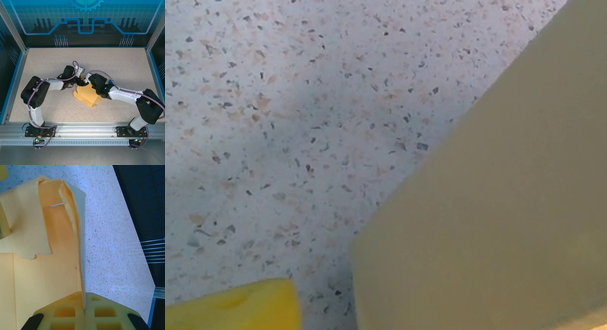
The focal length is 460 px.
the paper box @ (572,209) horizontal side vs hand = Right
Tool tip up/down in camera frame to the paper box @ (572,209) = Up
